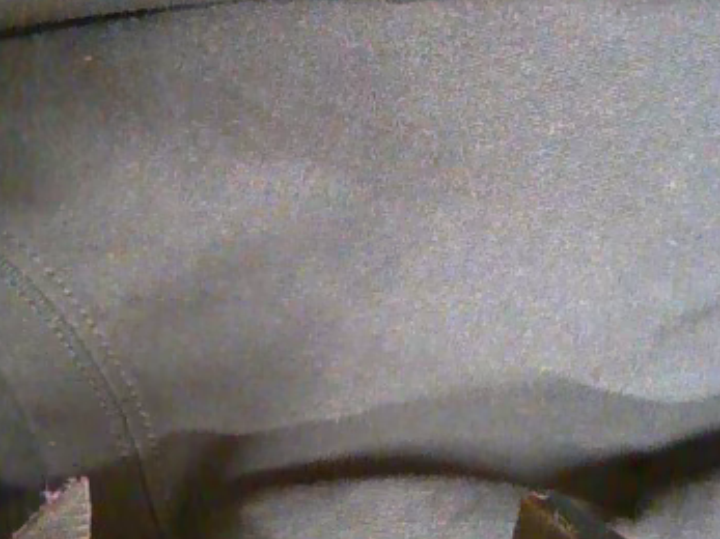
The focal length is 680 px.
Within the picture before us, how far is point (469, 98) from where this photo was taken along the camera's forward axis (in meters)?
0.160

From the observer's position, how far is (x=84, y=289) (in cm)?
14.4

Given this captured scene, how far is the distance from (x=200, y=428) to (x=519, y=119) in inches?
4.23

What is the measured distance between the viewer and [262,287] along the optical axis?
160 mm

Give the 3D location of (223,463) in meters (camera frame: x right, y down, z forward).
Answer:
(-0.034, 0.048, 0.165)

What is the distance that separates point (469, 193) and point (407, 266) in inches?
0.91

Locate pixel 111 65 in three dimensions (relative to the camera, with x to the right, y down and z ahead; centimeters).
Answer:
(-5.2, -4.3, 13.7)

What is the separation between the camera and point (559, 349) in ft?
0.622

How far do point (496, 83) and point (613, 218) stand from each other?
49mm

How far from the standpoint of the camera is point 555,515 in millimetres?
84

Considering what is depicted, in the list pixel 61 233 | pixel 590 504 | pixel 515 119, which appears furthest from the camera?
pixel 590 504

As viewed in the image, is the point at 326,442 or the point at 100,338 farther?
the point at 326,442

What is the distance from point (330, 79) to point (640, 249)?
9.6cm

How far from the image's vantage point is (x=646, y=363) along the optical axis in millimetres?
202

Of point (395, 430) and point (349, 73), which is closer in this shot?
point (349, 73)

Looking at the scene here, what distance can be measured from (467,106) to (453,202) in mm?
23

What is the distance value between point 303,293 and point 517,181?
0.059 m

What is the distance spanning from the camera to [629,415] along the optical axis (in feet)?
0.673

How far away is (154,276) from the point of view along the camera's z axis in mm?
150

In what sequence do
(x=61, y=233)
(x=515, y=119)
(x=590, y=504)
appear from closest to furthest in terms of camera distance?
(x=61, y=233)
(x=515, y=119)
(x=590, y=504)

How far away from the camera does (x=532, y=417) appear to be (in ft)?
0.635

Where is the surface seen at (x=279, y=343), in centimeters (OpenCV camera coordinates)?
(-2.0, 1.8, 16.5)

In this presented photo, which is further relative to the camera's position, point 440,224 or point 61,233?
point 440,224
